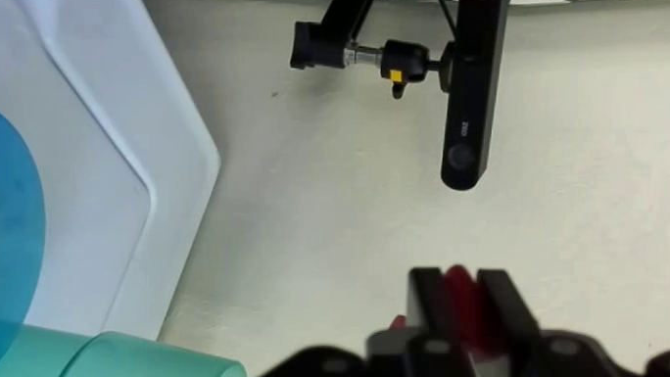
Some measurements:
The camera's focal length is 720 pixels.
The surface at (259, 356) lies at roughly 62.1 cm from the camera.
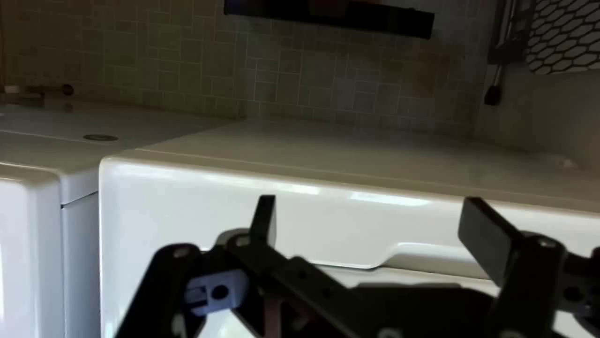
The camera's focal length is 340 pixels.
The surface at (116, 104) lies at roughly 114.0 cm from the camera.
